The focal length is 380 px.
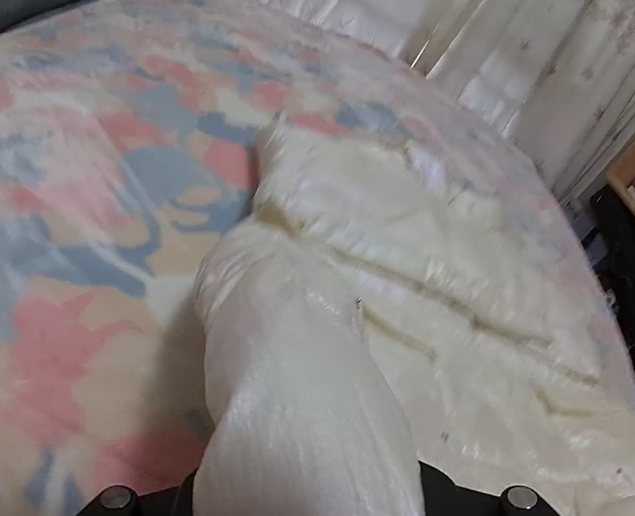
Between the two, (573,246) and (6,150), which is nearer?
(6,150)

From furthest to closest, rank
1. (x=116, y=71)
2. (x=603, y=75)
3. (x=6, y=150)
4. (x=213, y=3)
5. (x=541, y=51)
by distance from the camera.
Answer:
1. (x=541, y=51)
2. (x=603, y=75)
3. (x=213, y=3)
4. (x=116, y=71)
5. (x=6, y=150)

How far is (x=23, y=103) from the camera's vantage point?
1.046 ft

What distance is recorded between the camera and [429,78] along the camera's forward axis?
141.5 cm

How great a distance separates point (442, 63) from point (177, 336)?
1521 millimetres

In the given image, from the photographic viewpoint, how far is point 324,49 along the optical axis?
3.137 feet

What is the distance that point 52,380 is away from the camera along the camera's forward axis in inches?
6.93

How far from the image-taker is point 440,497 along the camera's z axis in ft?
0.21

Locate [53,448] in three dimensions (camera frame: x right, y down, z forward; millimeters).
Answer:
(-145, 100, 152)

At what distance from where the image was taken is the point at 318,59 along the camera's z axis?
33.49 inches

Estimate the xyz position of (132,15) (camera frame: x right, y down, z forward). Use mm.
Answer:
(-373, -514, 605)

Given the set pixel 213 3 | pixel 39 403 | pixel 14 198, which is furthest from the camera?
pixel 213 3

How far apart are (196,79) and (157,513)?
60.6 cm

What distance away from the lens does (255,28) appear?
2.755ft

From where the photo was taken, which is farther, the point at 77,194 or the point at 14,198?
the point at 77,194

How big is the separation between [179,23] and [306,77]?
0.992ft

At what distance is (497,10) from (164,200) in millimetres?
1473

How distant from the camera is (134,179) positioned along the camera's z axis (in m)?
0.32

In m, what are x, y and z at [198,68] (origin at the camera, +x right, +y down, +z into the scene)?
(-0.198, -0.327, 0.570)

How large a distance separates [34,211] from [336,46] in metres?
1.07

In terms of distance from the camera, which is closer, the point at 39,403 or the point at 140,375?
the point at 39,403

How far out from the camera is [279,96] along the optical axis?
619mm

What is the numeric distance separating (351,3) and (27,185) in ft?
4.63
